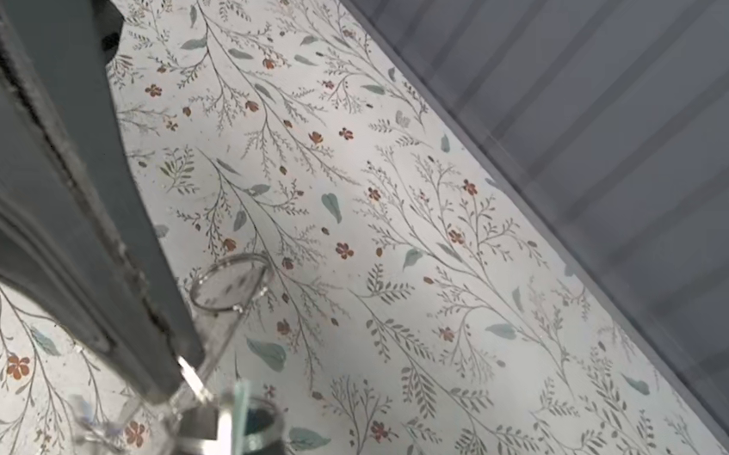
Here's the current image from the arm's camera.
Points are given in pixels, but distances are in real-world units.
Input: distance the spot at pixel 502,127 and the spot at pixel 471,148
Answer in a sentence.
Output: The spot at pixel 471,148 lies at a distance from the spot at pixel 502,127 of about 42 mm.
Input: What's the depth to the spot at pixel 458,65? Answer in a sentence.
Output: In camera coordinates, the spot at pixel 458,65 has a depth of 746 mm.
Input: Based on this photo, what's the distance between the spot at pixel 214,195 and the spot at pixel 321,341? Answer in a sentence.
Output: In the real scene, the spot at pixel 214,195 and the spot at pixel 321,341 are separated by 147 mm, point to point.
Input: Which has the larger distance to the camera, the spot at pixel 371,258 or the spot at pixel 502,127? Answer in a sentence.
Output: Of the two, the spot at pixel 371,258 and the spot at pixel 502,127, the farther is the spot at pixel 502,127.
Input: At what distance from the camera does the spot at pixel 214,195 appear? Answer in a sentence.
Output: From where the picture was taken, the spot at pixel 214,195 is about 513 mm away.
